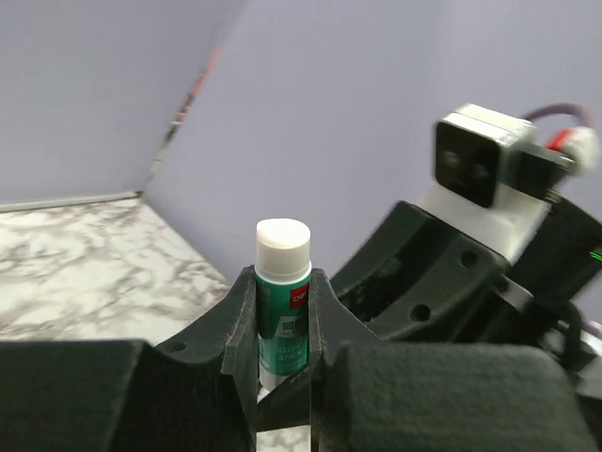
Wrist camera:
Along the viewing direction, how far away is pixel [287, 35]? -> Pixel [287, 35] sits about 740mm away.
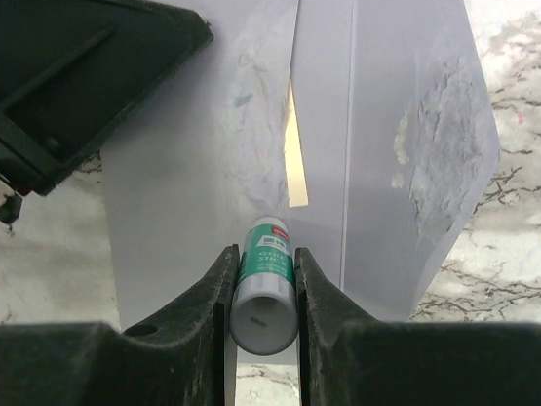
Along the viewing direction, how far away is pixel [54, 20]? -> Pixel [54, 20] sits about 122mm away.
